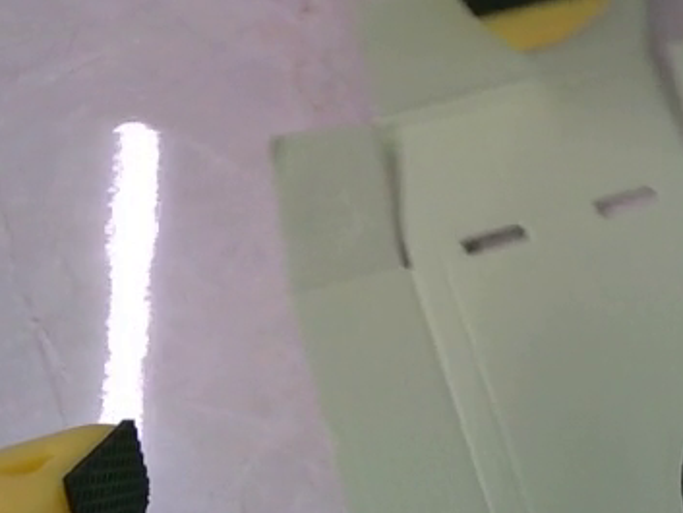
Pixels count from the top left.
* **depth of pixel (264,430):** 235 mm.
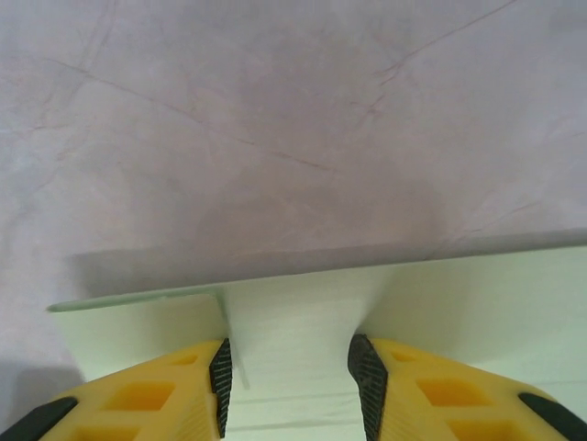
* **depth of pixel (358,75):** 73 mm.
